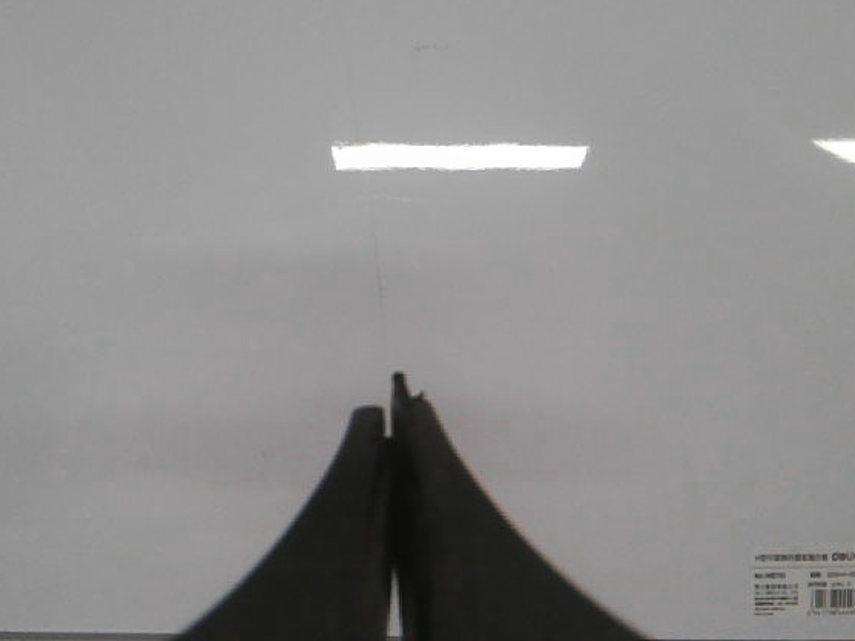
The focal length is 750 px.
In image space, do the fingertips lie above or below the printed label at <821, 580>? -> Above.
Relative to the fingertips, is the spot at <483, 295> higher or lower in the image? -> Higher.
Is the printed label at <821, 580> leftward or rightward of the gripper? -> Right.
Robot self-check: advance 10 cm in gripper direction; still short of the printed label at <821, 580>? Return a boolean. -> True
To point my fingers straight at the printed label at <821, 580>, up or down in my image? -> Down.
